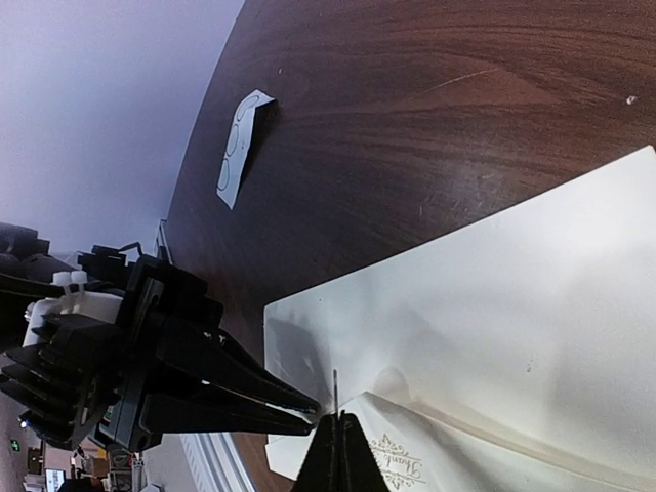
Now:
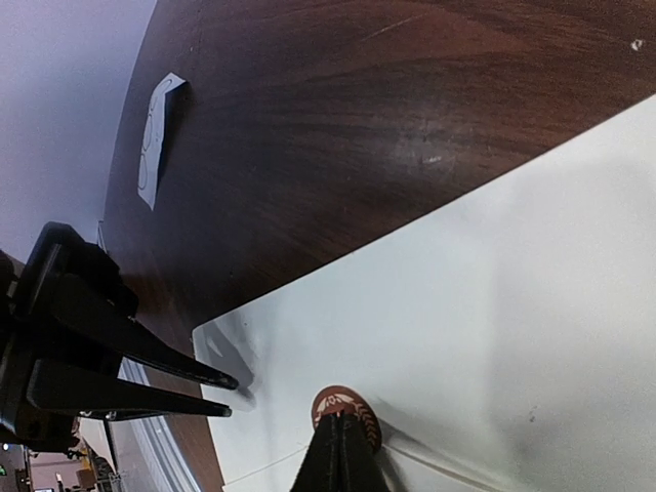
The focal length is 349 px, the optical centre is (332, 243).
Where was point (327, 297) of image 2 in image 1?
[401, 276]
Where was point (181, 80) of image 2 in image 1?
[270, 98]
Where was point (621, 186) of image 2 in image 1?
[613, 195]
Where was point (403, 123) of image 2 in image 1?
[468, 150]
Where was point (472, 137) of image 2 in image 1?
[515, 162]
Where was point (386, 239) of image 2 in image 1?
[451, 232]
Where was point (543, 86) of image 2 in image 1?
[565, 128]
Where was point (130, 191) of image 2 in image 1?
[206, 191]
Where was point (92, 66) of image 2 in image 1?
[170, 73]
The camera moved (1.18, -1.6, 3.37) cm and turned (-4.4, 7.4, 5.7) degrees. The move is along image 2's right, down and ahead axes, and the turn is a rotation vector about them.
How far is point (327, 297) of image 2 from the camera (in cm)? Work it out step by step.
In image 1: (401, 276)
Lens distortion: small
Without the rotation = (401, 276) rotated by (4.4, -7.4, -5.7) degrees = (357, 244)
Parallax in y = 244 − 297 = -53 px
Pixels from centre = 244 − 243 = 1 px
Depth = (focal length × move down − pixels from centre × move ahead) ÷ parallax = (349 × (-1.6) − 1 × 3.37) ÷ (-53) = (-558.4 − 3.37) ÷ (-53) = -561.77 ÷ (-53) = 10.6 cm
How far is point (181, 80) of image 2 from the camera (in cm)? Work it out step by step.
In image 1: (270, 98)
Lens distortion: too large to triangulate
Depth ≈ 23.0 cm
